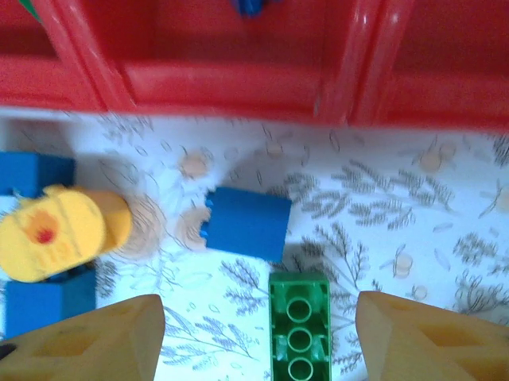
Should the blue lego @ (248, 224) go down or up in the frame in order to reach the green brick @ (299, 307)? down
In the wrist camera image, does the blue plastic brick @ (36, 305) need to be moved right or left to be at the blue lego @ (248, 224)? right
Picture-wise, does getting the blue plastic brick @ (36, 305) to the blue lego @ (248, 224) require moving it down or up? up
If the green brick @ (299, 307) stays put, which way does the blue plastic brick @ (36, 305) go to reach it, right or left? right
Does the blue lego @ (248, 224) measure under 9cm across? yes
